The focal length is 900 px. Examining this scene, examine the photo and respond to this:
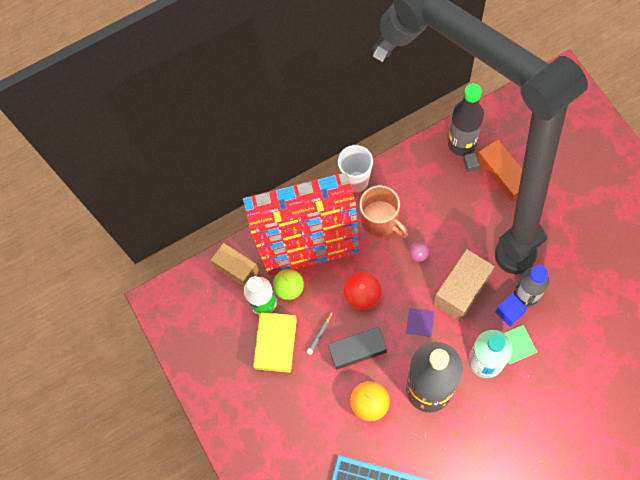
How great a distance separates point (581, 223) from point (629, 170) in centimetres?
15.6

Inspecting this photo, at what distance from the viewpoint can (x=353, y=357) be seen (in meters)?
1.73

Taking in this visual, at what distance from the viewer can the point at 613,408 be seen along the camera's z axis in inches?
67.04

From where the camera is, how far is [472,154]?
6.095 ft

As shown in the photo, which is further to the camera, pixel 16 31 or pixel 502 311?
pixel 16 31

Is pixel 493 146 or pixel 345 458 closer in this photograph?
pixel 345 458

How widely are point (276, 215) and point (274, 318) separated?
0.28 meters

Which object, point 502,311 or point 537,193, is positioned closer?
point 537,193

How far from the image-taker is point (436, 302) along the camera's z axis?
5.773 ft

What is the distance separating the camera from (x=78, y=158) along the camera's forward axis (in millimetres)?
1902

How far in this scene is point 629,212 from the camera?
5.983ft

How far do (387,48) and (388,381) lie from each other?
0.63 meters

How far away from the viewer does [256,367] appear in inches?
68.44

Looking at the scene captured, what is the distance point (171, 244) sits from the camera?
8.336ft

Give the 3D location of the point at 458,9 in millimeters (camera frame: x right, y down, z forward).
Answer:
(205, -341, 1334)

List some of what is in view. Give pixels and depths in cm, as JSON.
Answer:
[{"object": "block", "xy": [471, 162], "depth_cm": 185.2}]

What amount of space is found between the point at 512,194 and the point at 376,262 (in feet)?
1.00

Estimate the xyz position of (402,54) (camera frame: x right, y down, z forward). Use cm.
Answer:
(20.7, -46.6, 226.7)
